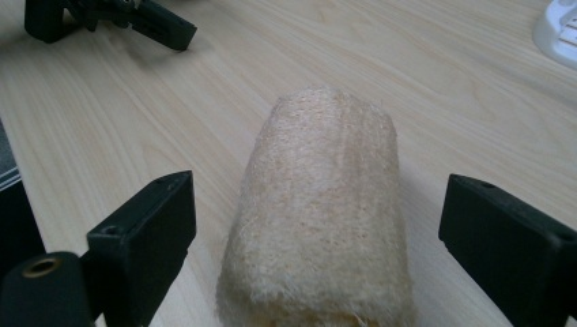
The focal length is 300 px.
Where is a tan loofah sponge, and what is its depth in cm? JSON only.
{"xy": [315, 273], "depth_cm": 7.8}
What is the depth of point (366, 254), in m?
0.081
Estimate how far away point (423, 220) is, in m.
0.142
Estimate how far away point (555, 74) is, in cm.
18.3
